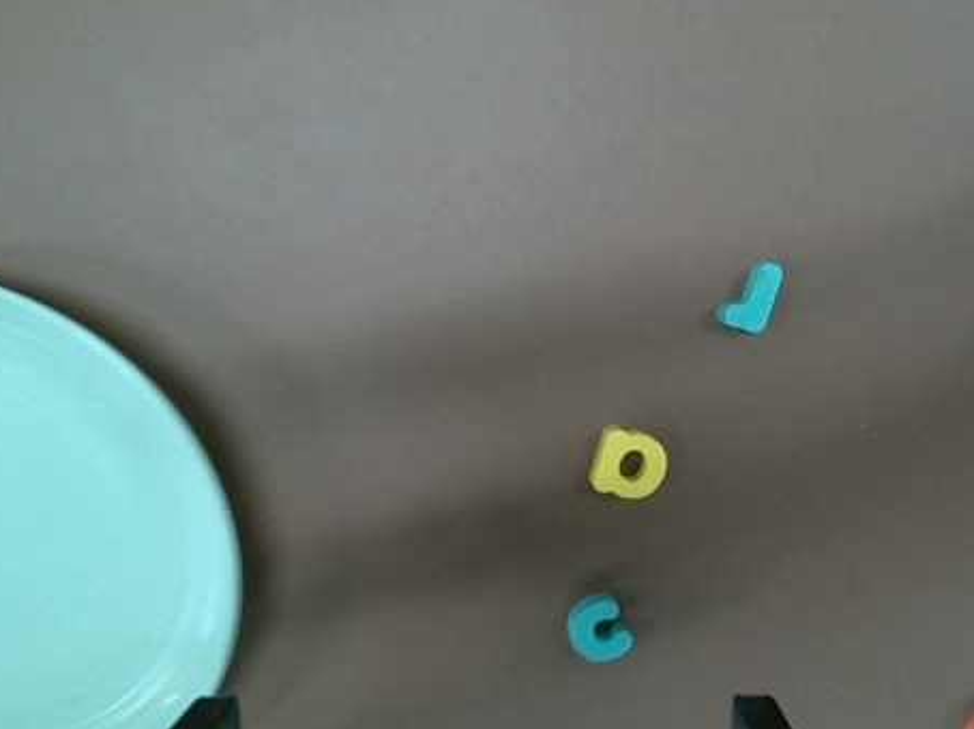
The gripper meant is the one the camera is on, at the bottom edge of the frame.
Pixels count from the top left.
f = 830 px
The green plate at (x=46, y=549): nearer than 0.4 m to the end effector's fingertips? yes
